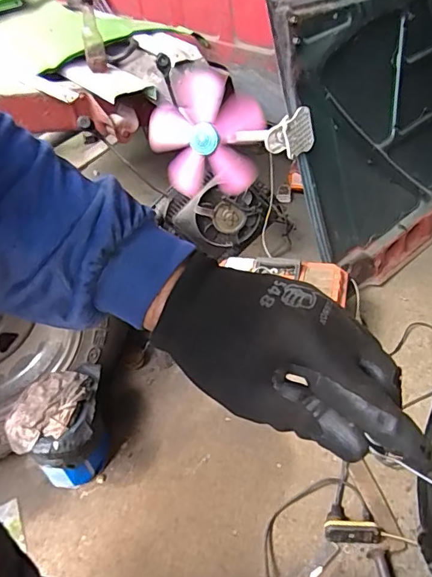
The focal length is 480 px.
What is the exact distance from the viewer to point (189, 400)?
1.38 meters

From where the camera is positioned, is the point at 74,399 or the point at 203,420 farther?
the point at 203,420

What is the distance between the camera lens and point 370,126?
144.1 centimetres

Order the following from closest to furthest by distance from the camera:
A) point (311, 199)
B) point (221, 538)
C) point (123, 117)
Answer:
point (221, 538), point (311, 199), point (123, 117)

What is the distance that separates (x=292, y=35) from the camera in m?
1.11

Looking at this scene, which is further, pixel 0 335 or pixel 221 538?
pixel 0 335

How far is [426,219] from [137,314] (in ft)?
5.30

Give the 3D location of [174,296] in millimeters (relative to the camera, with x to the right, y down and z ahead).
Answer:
(-24, 5, 292)

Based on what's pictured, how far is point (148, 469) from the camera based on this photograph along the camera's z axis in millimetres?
1245

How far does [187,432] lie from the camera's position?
1.30 m

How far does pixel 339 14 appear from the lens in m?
1.22

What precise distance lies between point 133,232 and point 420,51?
1582 mm

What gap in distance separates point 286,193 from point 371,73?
758mm

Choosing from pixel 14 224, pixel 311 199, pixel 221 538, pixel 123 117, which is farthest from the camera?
pixel 123 117

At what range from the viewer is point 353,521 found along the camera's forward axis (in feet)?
3.40

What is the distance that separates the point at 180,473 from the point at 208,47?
1372 mm

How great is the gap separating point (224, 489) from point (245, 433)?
0.15 m

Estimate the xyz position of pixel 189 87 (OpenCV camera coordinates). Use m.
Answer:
(-0.075, -0.587, 1.391)

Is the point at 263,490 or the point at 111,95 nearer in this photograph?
the point at 263,490

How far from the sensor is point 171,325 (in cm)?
29.4

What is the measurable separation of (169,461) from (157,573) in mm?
248

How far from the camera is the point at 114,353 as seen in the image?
144.5 centimetres

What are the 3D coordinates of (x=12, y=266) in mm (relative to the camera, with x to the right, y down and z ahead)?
(-126, -15, 313)
